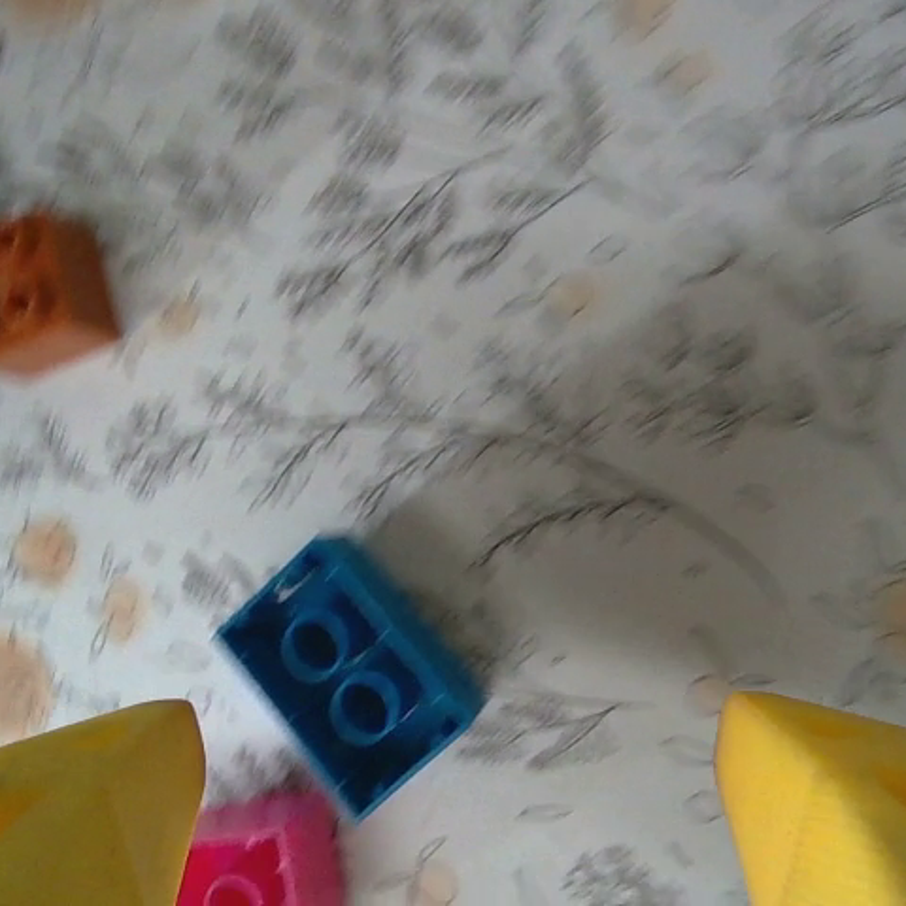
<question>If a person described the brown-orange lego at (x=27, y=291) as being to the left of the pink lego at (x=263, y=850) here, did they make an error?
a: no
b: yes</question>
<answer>a</answer>
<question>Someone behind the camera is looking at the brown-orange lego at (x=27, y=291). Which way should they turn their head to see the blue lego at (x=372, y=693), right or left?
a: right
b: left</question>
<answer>a</answer>
